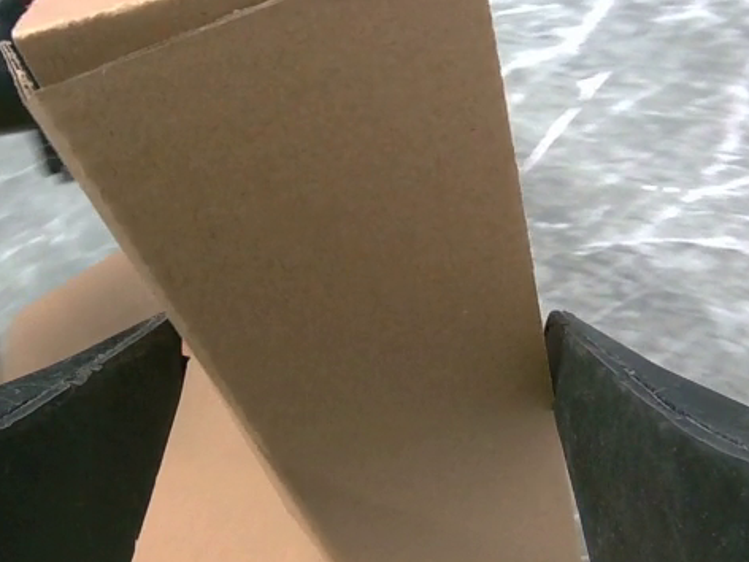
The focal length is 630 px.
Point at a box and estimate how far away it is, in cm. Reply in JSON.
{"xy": [256, 67], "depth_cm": 8.6}
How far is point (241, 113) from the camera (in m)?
0.09
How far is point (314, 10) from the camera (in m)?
0.09
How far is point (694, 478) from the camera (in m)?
0.08
